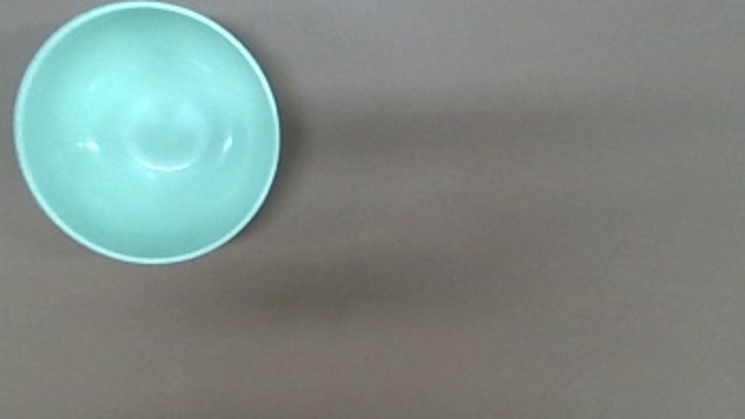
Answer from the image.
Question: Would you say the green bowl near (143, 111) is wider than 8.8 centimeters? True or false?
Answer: True.

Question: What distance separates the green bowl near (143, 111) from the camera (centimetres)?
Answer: 45.8 centimeters.

